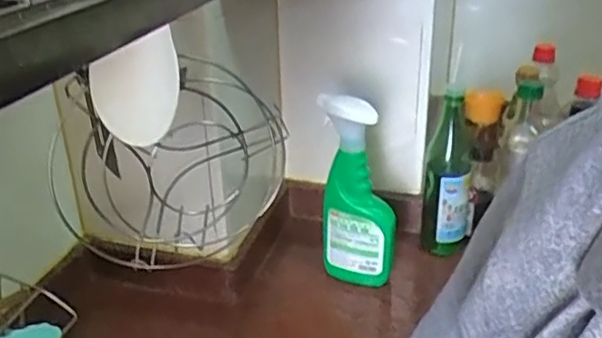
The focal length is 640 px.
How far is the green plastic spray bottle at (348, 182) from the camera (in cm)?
85.1
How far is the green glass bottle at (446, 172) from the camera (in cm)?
90.5
